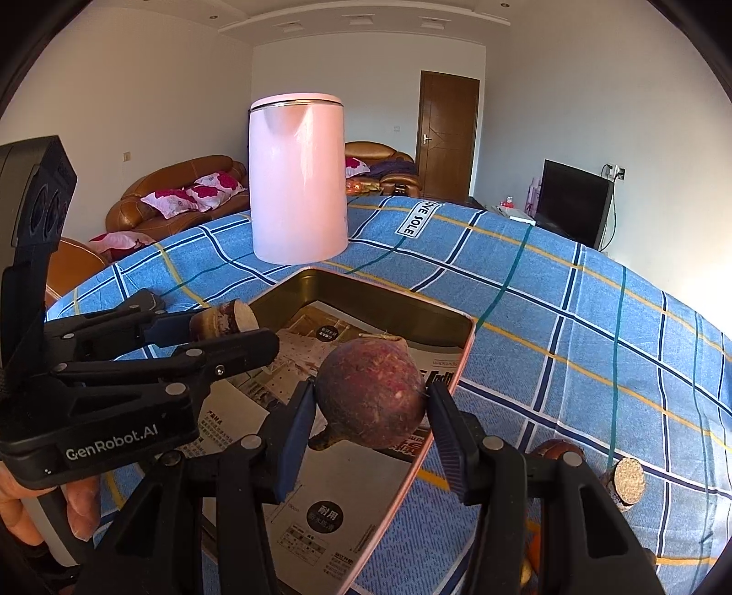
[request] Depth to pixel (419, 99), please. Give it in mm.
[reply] Around 3135 mm
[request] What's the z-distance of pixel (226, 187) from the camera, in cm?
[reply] Around 230.6 cm
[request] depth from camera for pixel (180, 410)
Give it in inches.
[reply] Around 2.5 in
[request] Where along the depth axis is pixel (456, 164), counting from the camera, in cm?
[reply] Around 369.6 cm
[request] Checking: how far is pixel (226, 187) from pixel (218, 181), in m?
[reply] Around 0.125 m
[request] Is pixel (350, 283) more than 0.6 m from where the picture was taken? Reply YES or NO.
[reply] NO
